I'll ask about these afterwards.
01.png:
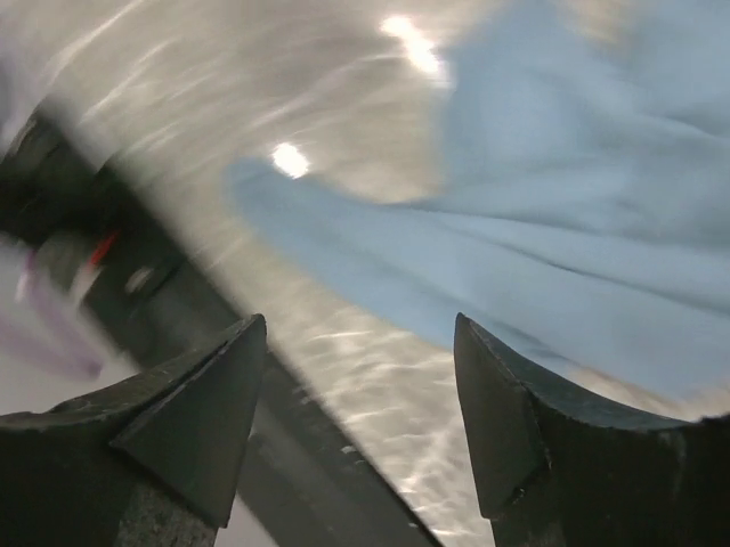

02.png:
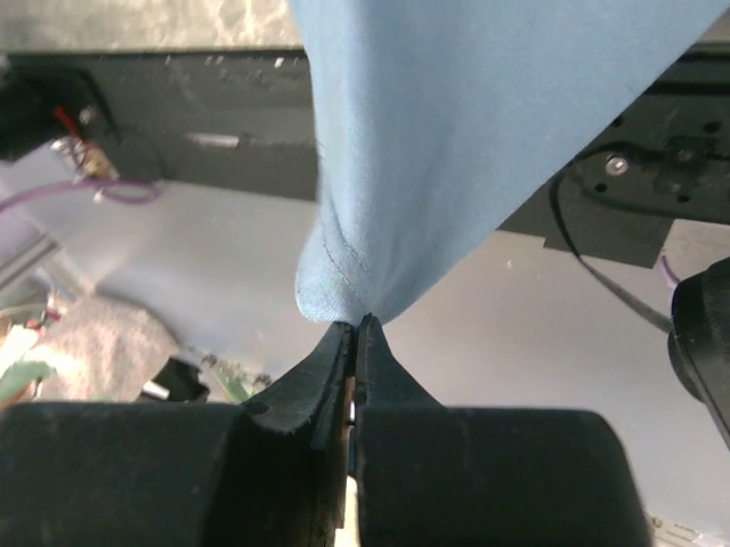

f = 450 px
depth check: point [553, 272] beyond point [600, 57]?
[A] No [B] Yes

[B]

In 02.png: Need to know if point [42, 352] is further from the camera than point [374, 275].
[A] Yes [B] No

[A]

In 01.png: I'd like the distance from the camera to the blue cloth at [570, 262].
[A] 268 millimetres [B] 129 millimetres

[A]

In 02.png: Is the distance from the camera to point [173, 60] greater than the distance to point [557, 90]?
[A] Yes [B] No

[A]

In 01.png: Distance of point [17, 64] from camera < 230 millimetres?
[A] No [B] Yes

[A]

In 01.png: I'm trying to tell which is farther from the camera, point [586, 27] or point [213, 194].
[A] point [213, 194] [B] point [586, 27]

[A]

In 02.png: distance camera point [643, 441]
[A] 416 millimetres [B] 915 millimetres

[A]

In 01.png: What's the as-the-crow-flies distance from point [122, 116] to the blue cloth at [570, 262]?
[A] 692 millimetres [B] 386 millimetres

[B]

